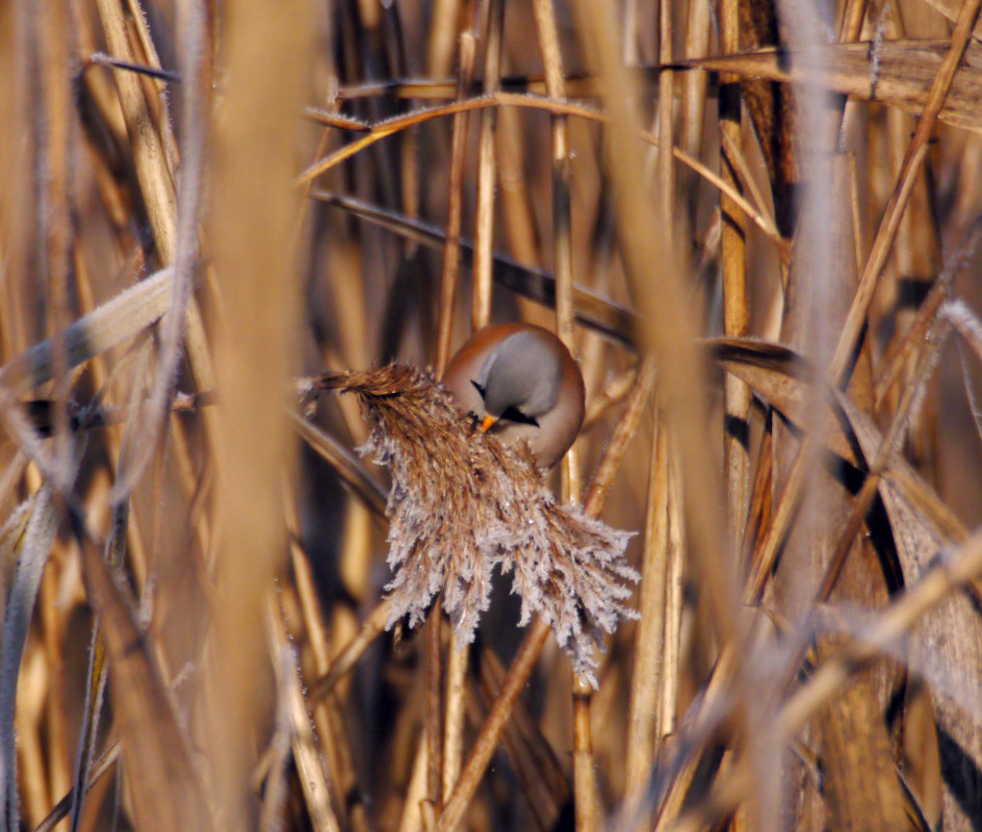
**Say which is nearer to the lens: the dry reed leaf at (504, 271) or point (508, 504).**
Point (508, 504)

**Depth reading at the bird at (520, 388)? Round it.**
~48 centimetres

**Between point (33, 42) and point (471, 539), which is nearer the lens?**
Point (33, 42)

